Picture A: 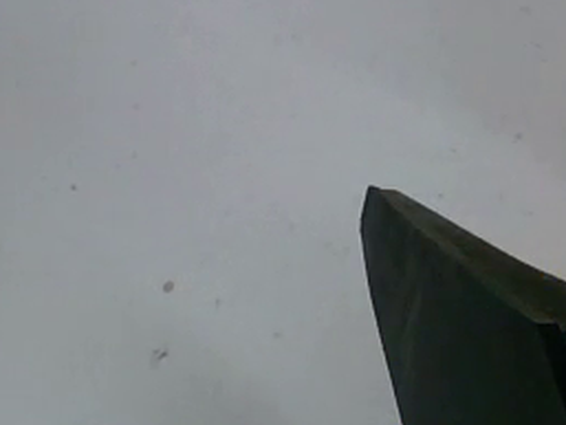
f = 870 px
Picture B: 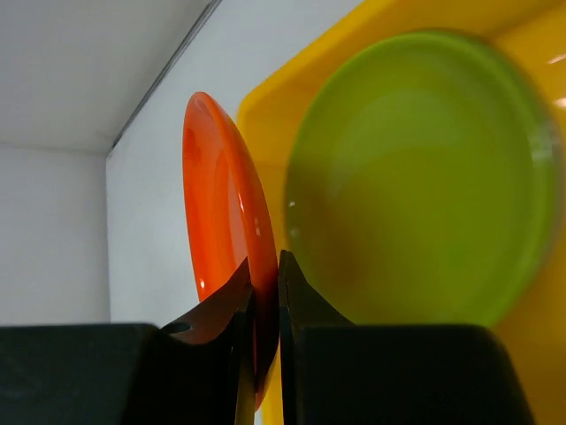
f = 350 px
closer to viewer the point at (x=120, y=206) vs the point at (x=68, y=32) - the point at (x=68, y=32)
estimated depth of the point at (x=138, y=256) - 63 cm
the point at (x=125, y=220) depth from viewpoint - 70 cm
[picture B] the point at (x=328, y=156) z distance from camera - 22 cm
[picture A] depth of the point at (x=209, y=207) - 35 cm
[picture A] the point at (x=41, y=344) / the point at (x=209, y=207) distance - 11 cm
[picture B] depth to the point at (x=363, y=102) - 19 cm
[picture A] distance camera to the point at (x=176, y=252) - 35 cm
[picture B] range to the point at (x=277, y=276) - 11 cm
